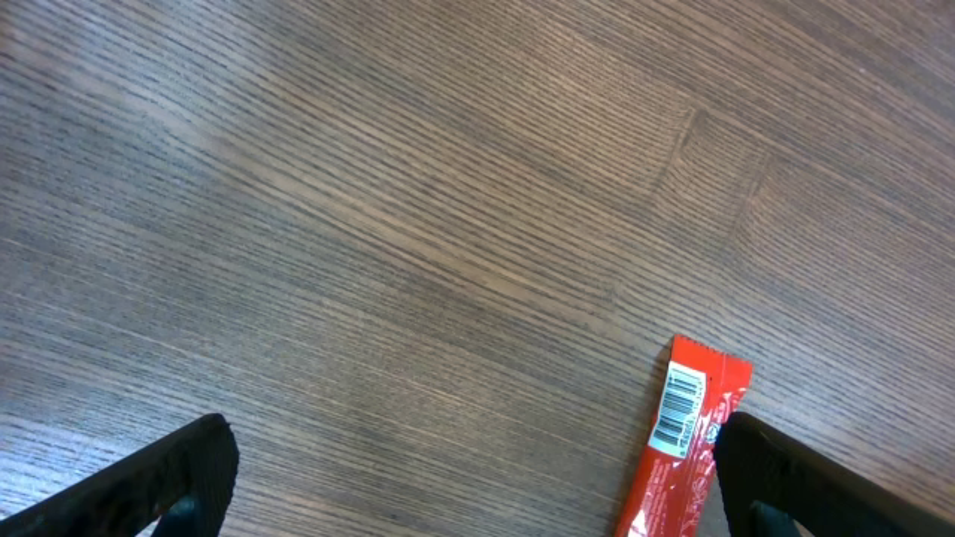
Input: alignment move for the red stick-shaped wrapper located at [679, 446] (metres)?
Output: 0.075 meters to the right, 0.066 meters down.
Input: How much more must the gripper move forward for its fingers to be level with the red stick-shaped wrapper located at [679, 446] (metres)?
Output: 0.061 meters.
